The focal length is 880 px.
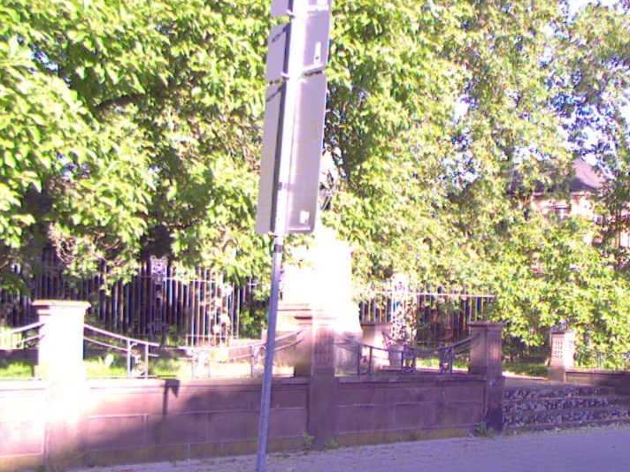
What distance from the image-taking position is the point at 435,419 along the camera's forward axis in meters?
10.9

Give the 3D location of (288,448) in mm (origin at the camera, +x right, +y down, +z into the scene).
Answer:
(-280, 2221, 9342)

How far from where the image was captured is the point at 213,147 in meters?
8.96

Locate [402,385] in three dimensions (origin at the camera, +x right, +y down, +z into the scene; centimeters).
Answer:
(106, 175, 1053)

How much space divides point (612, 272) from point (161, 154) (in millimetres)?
11686

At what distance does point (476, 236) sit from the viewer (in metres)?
37.4

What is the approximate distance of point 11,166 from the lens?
20.6ft

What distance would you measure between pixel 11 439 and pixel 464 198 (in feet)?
110

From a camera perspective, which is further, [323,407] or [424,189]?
[424,189]

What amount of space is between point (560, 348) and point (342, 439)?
7851 millimetres

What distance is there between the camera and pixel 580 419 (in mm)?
12830

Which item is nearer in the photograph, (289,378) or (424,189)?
(289,378)

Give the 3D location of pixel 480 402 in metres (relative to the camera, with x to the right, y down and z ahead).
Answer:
(2.19, 2.13, 11.41)

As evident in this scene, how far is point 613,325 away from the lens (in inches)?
703

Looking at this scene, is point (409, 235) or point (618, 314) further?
point (409, 235)

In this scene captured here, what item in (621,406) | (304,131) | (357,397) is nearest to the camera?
(304,131)

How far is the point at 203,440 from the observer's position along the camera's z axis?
28.8 feet

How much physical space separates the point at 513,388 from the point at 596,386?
2307 mm

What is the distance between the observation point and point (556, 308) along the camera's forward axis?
1904 cm

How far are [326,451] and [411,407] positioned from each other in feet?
5.61

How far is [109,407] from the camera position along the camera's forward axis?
8.18 metres

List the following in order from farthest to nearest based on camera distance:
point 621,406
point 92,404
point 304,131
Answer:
point 621,406 > point 92,404 > point 304,131

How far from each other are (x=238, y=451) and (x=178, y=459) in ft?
2.59
